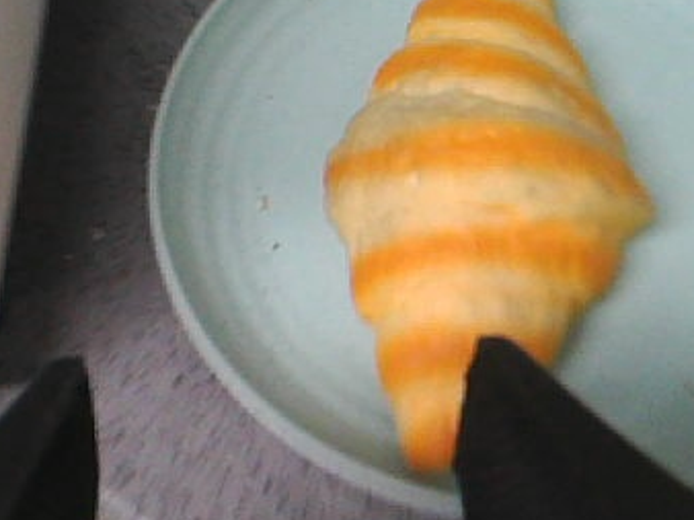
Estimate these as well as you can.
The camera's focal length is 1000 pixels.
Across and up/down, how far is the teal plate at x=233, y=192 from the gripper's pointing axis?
left by 1.3 cm; down by 4.8 cm

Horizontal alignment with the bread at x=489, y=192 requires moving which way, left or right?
right

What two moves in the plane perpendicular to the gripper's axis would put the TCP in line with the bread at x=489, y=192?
right by 5.3 cm; down by 2.7 cm

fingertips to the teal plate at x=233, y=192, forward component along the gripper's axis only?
around 18.2 cm

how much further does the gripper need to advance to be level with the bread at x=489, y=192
around 13.0 cm

